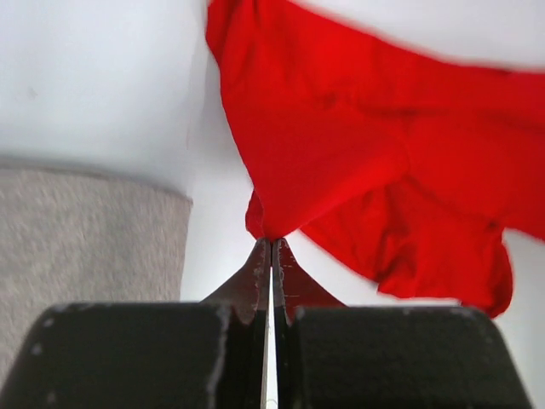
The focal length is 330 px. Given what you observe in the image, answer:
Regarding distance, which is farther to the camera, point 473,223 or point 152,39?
point 473,223

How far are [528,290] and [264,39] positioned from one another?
1.398 feet

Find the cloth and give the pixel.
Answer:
[341,145]

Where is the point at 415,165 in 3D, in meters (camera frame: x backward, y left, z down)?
(-0.353, -0.150, -0.044)

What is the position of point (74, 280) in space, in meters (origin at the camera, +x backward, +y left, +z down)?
(-0.284, 0.173, 0.063)

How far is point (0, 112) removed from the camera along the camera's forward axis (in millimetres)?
288

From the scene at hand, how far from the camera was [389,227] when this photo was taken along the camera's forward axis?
361mm

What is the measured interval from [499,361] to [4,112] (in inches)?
14.87

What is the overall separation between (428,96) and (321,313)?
362 mm

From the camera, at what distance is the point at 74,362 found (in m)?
0.031

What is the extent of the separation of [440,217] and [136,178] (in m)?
0.324

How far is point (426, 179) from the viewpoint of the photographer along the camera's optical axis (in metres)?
0.360

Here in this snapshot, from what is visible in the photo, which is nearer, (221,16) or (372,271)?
(221,16)

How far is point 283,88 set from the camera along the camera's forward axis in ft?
1.059

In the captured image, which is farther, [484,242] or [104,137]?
[484,242]

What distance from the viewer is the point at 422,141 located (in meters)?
0.346

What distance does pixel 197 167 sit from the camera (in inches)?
12.72

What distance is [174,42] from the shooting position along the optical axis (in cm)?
31.0
